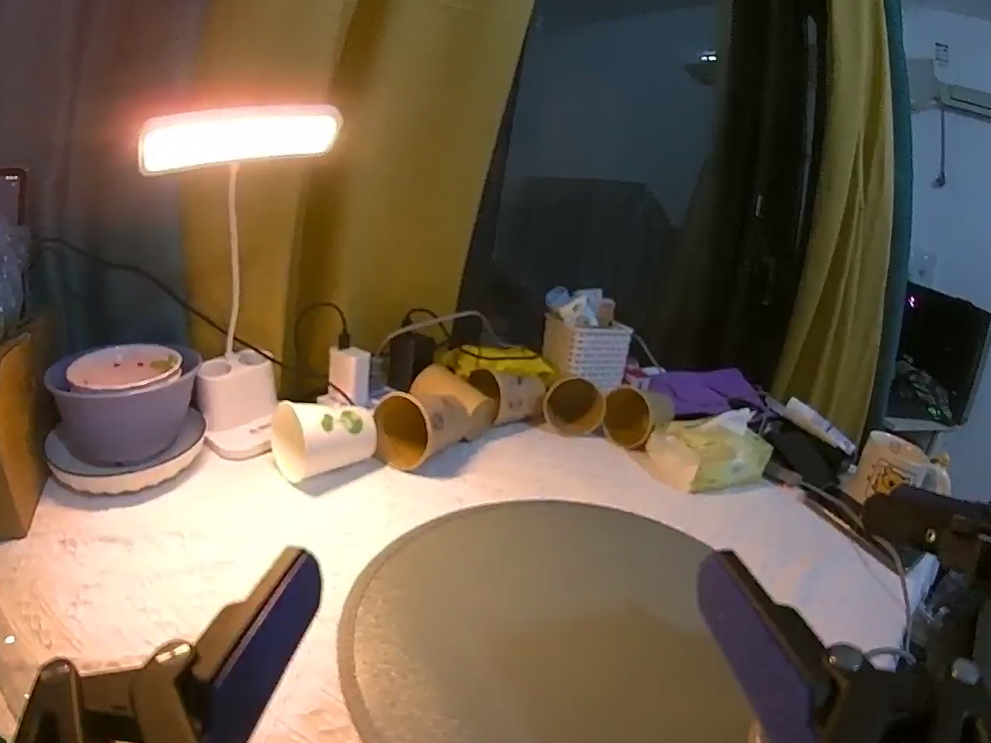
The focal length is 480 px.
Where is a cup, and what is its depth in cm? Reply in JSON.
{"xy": [313, 437], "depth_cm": 37.8}
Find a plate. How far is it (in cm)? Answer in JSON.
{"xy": [124, 479], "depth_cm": 30.4}
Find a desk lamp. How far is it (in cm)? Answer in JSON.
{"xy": [234, 384], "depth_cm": 42.9}
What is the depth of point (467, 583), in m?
0.318
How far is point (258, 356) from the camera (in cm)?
46.1
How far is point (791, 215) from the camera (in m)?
0.984
